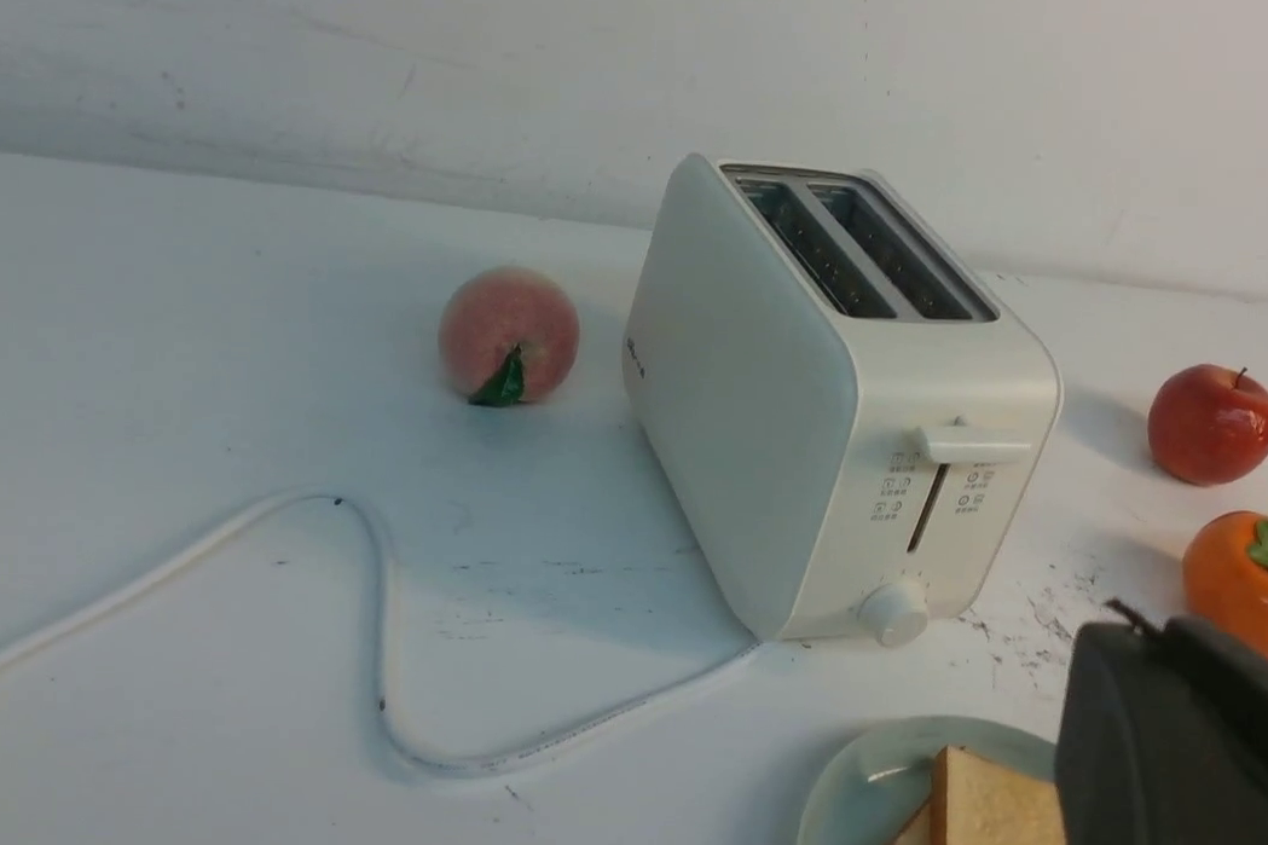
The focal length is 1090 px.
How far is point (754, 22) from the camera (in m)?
0.773
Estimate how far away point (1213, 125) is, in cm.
92.3
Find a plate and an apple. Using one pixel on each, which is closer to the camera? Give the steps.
Plate: at (867, 798), depth ≈ 45.6 cm
Apple: at (1211, 411), depth ≈ 70.8 cm
Comparison: 45.6 < 70.8
Closer to the camera: plate
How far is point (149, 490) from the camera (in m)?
0.496
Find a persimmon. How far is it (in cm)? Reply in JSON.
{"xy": [1260, 577], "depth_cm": 58.1}
